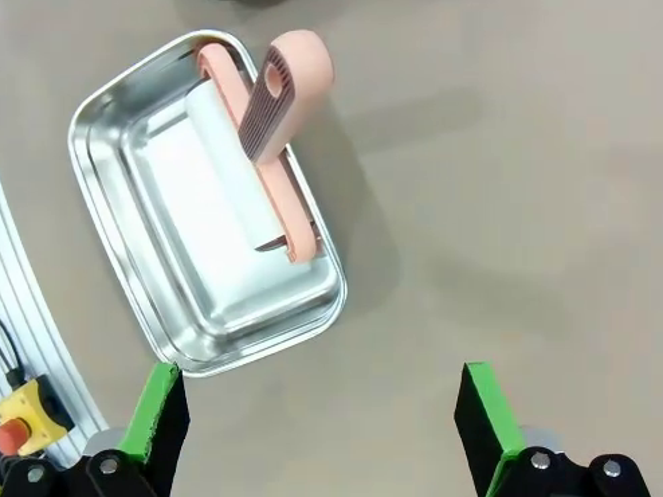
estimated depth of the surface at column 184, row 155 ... 12.7 in
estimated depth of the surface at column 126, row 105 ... 11.5 in
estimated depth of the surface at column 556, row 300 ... 12.0 in
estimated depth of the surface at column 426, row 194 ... 12.1 in
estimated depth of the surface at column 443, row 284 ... 12.3 in
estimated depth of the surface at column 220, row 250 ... 12.9 in
